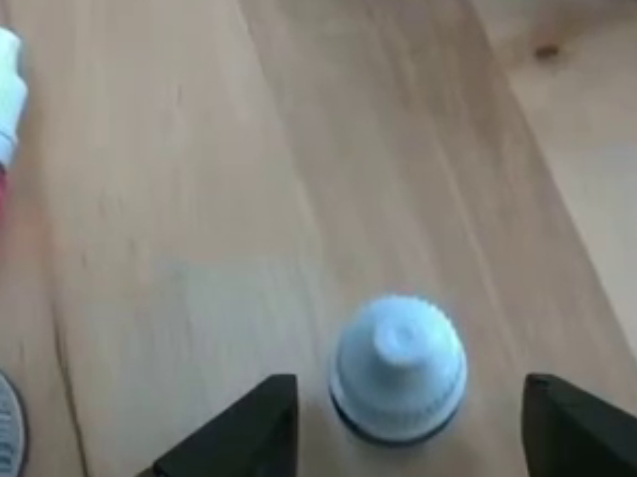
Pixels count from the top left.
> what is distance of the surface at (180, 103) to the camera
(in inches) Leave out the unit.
5.5
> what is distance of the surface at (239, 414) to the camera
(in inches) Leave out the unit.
3.5
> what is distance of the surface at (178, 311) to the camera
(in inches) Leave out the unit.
5.0
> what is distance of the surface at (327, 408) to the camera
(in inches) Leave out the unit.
4.7
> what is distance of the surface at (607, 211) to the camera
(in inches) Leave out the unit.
5.0
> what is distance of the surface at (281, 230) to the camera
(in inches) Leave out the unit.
5.1
